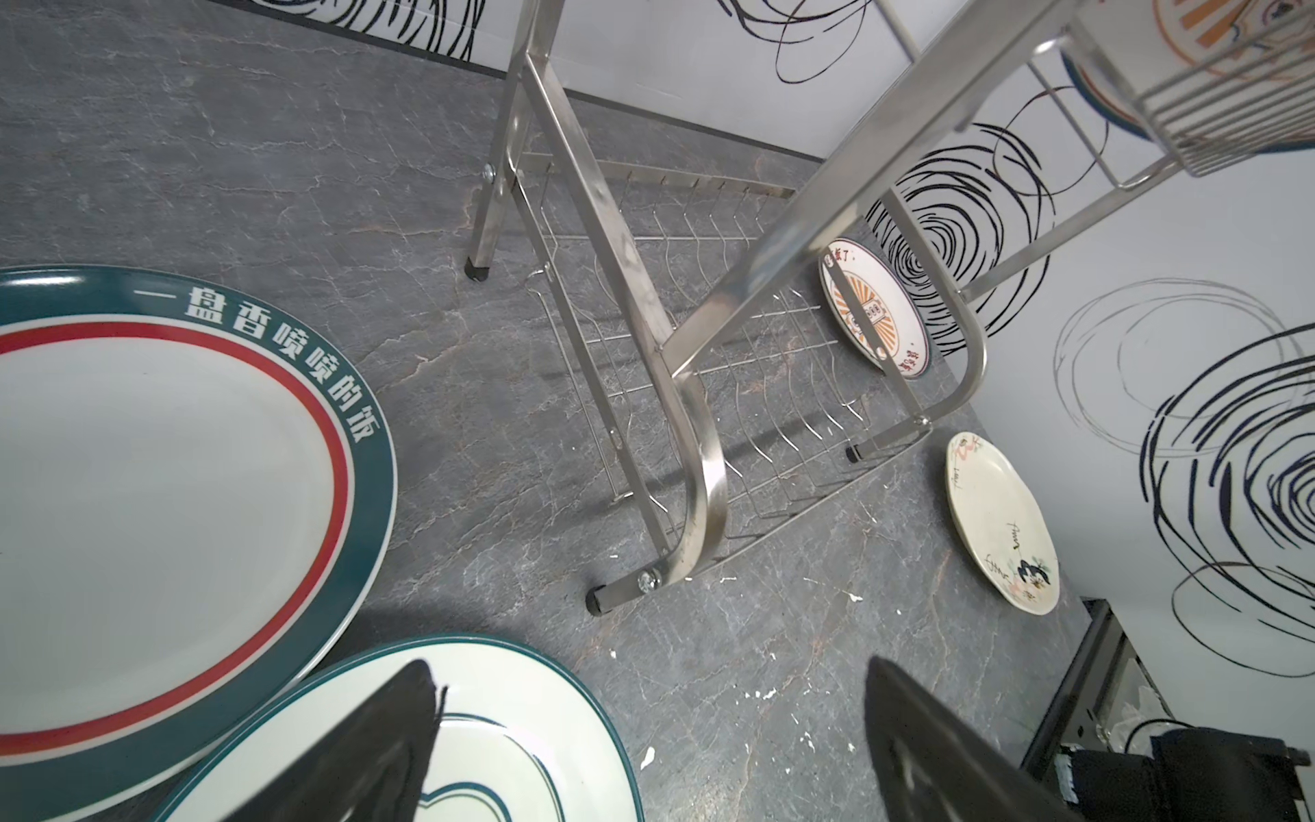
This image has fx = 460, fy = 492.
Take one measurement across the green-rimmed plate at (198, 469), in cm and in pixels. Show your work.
Real size ≈ 19.2 cm
Edge pixels: (198, 280), (198, 757)
Size in pixels = 757 - 280 = 477 px
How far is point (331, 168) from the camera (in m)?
0.304
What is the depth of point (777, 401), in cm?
44.2
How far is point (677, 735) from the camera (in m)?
0.274
